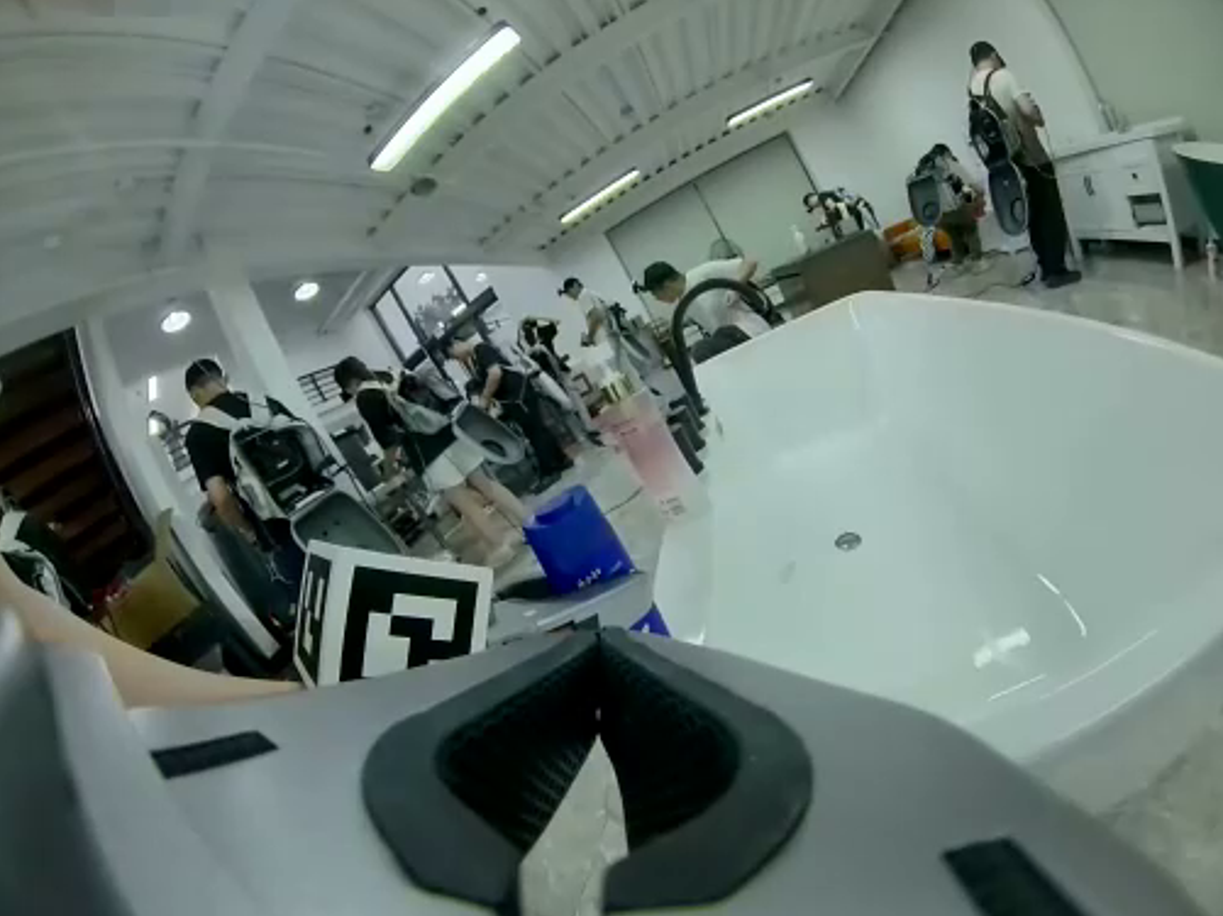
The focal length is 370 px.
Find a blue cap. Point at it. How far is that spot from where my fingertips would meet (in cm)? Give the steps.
Where the fingertips would meet: at (579, 620), depth ~ 10.7 cm
Blue cap: at (579, 538), depth ~ 22.8 cm
Forward = object depth - fingertip depth = 22.8 - 10.7 = 12.1 cm
Right of the fingertips ~ -0.7 cm
Down from the fingertips ~ 0.5 cm
Straight-line distance = sqrt(forward**2 + right**2 + down**2) = sqrt(12.1**2 + (-0.7)**2 + 0.5**2) = 12.1 cm
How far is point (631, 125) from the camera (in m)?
3.332
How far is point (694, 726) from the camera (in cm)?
6.5
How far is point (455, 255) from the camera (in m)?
3.690
